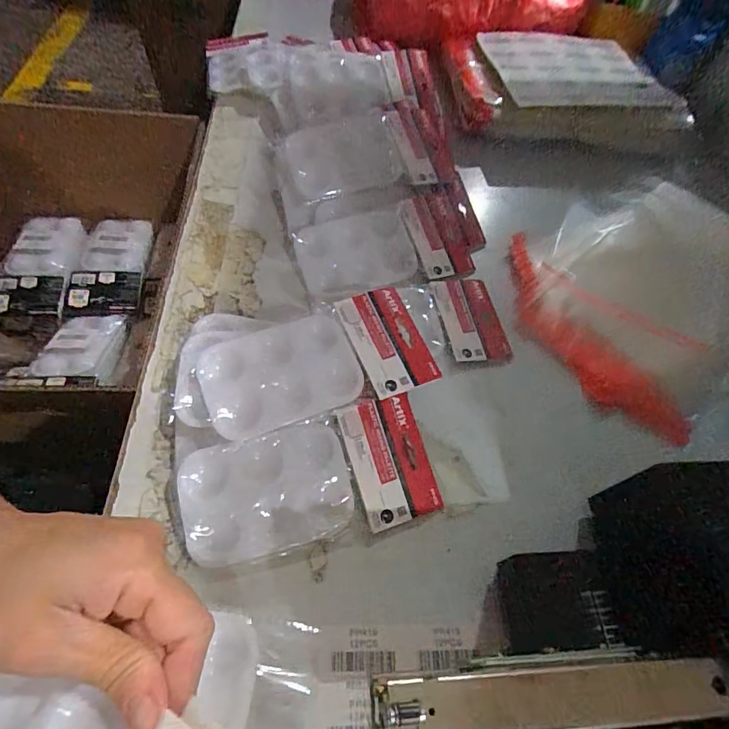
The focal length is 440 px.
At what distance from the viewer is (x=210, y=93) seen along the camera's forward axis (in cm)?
63.9

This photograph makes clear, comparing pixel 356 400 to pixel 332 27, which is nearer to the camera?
pixel 356 400

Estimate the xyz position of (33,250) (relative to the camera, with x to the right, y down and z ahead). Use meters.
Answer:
(-0.506, -0.174, 0.670)

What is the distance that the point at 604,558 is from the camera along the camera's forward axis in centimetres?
30.2

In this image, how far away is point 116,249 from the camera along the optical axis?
69.1cm

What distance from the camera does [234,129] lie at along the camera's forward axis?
23.82 inches

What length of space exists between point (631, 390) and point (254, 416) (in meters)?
0.352

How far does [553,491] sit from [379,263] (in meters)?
0.274

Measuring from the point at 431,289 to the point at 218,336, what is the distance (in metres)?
0.224

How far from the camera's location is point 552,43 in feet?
1.979

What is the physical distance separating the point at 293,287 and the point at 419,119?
26.5cm

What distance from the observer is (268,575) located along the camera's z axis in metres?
0.322

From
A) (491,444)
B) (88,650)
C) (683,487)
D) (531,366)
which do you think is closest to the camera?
(88,650)

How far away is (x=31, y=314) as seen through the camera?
0.638 metres

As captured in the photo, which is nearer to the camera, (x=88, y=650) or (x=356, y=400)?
(x=88, y=650)

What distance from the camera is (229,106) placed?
2.117ft

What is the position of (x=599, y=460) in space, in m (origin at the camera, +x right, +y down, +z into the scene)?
(0.208, 0.085, 0.389)

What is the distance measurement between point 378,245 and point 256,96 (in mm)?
329

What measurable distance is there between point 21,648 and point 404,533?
246mm

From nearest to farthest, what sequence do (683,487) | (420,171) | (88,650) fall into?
(88,650) < (683,487) < (420,171)

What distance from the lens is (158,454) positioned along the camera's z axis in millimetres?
361

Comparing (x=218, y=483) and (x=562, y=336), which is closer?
(x=218, y=483)

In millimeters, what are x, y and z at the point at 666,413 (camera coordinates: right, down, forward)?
(281, 45, 410)
